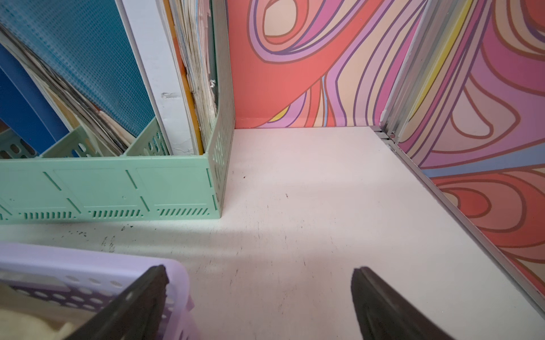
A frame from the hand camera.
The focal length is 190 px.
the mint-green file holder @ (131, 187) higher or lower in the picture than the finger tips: higher
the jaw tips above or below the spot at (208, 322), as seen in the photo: above
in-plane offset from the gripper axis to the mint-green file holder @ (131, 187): left 14.7 centimeters and down 2.1 centimeters
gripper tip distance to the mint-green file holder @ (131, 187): 18.8 centimeters
